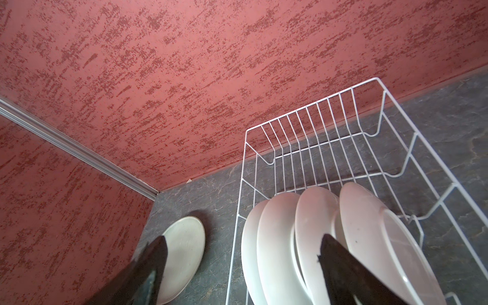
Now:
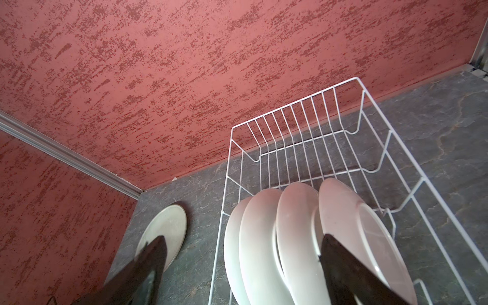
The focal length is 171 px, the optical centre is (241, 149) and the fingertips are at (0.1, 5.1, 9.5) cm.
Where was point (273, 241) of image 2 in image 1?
[291, 246]
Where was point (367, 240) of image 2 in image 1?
[394, 248]
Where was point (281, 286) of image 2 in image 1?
[300, 291]
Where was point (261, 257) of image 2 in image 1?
[278, 260]
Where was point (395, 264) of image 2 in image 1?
[423, 274]
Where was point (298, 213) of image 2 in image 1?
[316, 218]
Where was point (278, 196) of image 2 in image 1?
[295, 200]
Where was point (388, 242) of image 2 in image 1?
[415, 251]
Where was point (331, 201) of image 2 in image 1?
[352, 206]
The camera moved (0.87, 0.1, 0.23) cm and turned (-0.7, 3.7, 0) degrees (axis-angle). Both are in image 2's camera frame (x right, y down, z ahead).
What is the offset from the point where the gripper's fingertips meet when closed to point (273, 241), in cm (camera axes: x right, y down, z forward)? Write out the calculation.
Same point in image 1: (291, 246)
Lens distortion: small
Without the rotation = (291, 246) rotated by (0.7, -3.7, 0) degrees = (279, 242)
Shift in x = 279 − 273 = 6 px, too small to triangulate
Estimated depth ≈ 23.6 cm
Right of the camera ≈ 4.5 cm
Down from the camera ≈ 11.9 cm
Offset = (right, down, depth) − fingertips = (4.5, 11.9, 23.6) − (0.1, 5.1, 9.5) = (4.4, 6.8, 14.1) cm
If I closed now, would that point be between the fingertips? no
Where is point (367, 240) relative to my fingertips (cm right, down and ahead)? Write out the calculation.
Same point in image 1: (394, 248)
Lens distortion: small
Without the rotation = (394, 248) rotated by (0.7, -3.7, 0) degrees = (374, 240)
Shift in x = 374 − 367 = 7 px, too small to triangulate
Estimated depth ≈ 19.3 cm
Right of the camera ≈ 14.3 cm
Down from the camera ≈ 9.5 cm
Offset = (right, down, depth) − fingertips = (14.3, 9.5, 19.3) − (0.1, 5.1, 9.5) = (14.2, 4.4, 9.8) cm
If I closed now, would that point be between the fingertips? no
